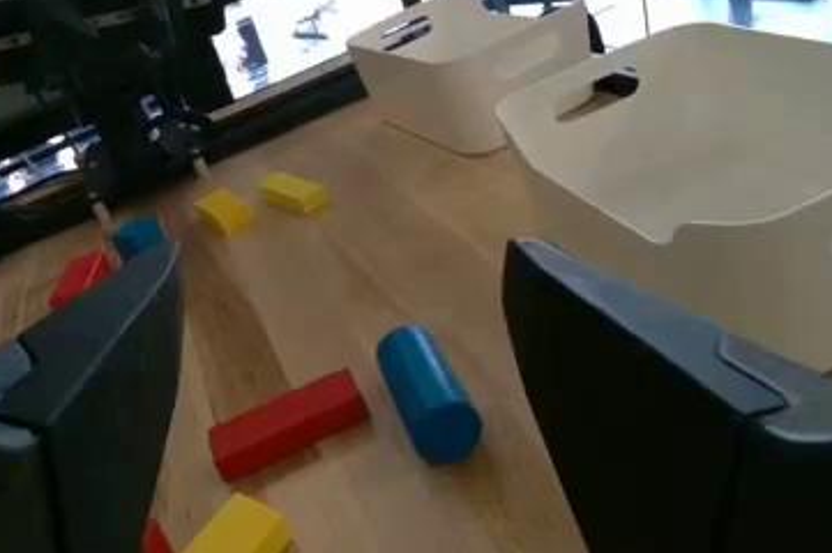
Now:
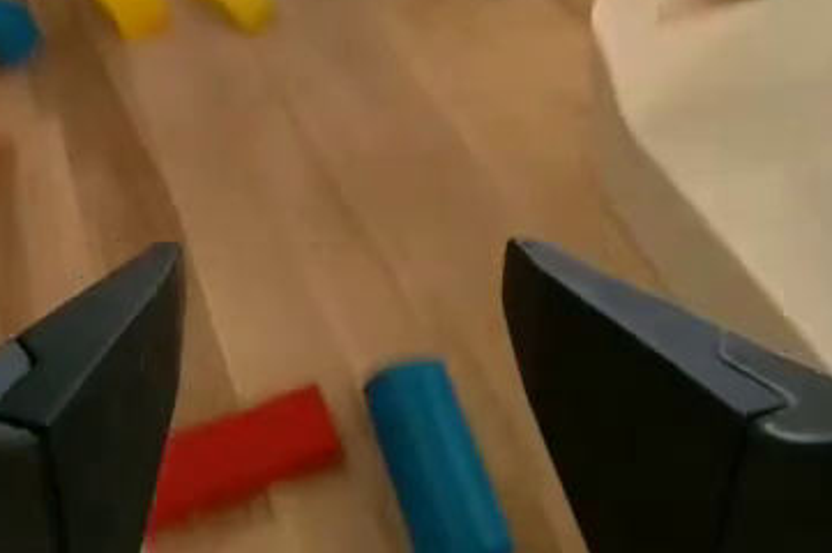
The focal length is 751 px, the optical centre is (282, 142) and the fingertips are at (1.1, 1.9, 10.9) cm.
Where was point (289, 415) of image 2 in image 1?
[326, 387]
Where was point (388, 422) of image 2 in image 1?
[389, 364]
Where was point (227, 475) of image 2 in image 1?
[281, 427]
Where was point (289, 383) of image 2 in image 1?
[328, 371]
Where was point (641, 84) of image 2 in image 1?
[568, 170]
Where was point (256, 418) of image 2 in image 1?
[303, 392]
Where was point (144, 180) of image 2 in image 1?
[236, 304]
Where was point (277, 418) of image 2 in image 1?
[318, 389]
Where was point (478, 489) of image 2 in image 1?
[446, 377]
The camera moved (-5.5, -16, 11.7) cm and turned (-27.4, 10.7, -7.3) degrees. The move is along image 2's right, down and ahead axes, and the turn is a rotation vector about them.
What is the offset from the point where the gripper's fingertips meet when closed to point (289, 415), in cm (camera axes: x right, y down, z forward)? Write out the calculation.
Same point in image 1: (326, 387)
Lens distortion: small
Without the rotation = (326, 387) rotated by (27.4, -10.7, 7.3) degrees = (176, 13)
Disparity in y = 13 - 415 = -402 px
Pixels from centre = 13 - 142 = -129 px
Depth = (focal length * move down - pixels from centre * move ahead) / disparity = (751 * (-16) - (-129) * 11.7) / (-402) = (-12016 - (-1509.3)) / (-402) = -10506.7 / (-402) = 26.1 cm
Right of the camera = (x - centre x) * depth / focal length = (289 - 282) * 26.1 / 751 = 0.2 cm
Down from the camera = (y - centre y) * depth / focal length = (415 - 142) * 26.1 / 751 = 9.5 cm
From the fingertips = (right, down, depth) - fingertips = (0.2, 9.5, 26.1) - (1.1, 1.9, 10.9) = (-0.9, 7.6, 15.2) cm
Between the fingers? no
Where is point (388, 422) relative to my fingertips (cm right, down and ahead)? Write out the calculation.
Same point in image 1: (389, 364)
Lens distortion: small
Without the rotation = (389, 364) rotated by (27.4, -10.7, 7.3) degrees = (240, -1)
Disparity in y = -1 - 422 = -423 px
Pixels from centre = -1 - 142 = -143 px
Depth = (focal length * move down - pixels from centre * move ahead) / disparity = (751 * (-16) - (-143) * 11.7) / (-423) = (-12016 - (-1673.1)) / (-423) = -10342.9 / (-423) = 24.5 cm
Right of the camera = (x - centre x) * depth / focal length = (388 - 282) * 24.5 / 751 = 3.5 cm
Down from the camera = (y - centre y) * depth / focal length = (422 - 142) * 24.5 / 751 = 9.1 cm
From the fingertips = (right, down, depth) - fingertips = (3.5, 9.1, 24.5) - (1.1, 1.9, 10.9) = (2.4, 7.2, 13.6) cm
Between the fingers? no
